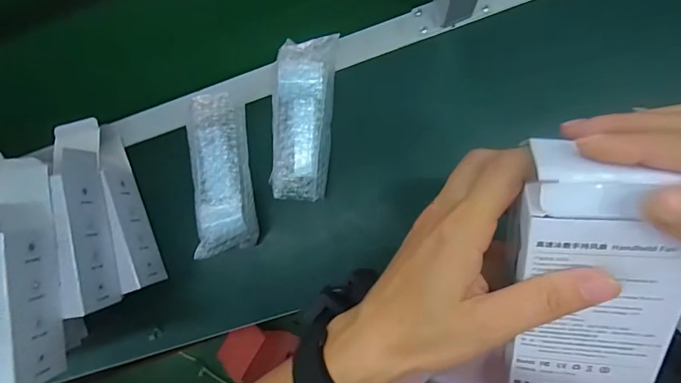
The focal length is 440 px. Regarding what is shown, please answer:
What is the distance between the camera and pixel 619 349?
22.0 centimetres

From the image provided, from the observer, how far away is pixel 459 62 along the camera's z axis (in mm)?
627

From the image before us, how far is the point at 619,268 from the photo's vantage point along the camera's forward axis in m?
0.196

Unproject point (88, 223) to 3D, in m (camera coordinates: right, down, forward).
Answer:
(-0.300, 0.038, 0.518)

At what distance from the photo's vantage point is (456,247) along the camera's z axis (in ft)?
0.712

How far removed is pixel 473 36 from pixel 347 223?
318 millimetres

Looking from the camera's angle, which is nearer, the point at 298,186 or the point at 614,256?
the point at 614,256

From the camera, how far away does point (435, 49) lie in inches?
24.30

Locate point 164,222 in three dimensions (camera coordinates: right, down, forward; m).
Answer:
(-0.270, 0.047, 0.666)

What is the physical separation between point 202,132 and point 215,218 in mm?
110

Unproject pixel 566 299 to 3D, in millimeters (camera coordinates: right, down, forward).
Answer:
(101, 48, 195)

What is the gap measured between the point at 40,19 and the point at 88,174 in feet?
2.814

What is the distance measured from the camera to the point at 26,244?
0.450 m

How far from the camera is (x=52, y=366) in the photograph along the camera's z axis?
0.468 meters

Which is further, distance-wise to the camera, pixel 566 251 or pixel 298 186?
pixel 298 186

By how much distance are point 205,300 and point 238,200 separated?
0.219 meters

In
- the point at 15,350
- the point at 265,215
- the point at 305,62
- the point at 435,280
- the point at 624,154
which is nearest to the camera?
the point at 624,154

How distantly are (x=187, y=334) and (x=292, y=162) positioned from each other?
319 mm

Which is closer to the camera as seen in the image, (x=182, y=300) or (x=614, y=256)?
(x=614, y=256)

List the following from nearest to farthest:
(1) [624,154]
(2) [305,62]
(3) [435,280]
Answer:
1. (1) [624,154]
2. (3) [435,280]
3. (2) [305,62]

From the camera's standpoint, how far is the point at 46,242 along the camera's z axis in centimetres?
47.3

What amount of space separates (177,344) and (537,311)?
577mm

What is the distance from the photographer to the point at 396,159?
638 millimetres
